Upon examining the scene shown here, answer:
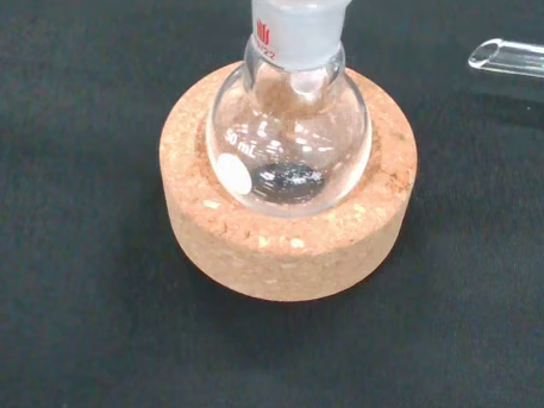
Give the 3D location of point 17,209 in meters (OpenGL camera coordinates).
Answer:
(-0.084, -0.002, -0.242)

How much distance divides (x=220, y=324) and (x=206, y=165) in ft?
0.158

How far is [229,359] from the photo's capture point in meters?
0.213

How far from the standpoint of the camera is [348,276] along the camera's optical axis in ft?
0.721

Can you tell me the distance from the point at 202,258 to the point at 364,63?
114mm

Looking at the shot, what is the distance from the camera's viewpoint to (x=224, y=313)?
0.727ft

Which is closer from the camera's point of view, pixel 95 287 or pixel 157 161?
pixel 95 287

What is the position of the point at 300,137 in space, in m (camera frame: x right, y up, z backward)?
(0.008, 0.018, -0.201)

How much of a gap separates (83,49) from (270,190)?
123mm

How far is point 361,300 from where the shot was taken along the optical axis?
226 mm

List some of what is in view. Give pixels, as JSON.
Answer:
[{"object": "cork ring", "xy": [289, 238]}, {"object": "small clear round-bottom flask", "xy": [289, 137]}]

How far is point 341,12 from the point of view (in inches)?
6.89

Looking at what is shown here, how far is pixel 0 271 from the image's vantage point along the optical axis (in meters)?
0.228

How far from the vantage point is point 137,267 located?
23.0 cm

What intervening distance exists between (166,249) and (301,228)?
0.172 feet

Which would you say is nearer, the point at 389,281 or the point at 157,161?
the point at 389,281

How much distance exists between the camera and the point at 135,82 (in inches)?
10.93

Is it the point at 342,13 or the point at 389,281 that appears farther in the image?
the point at 389,281
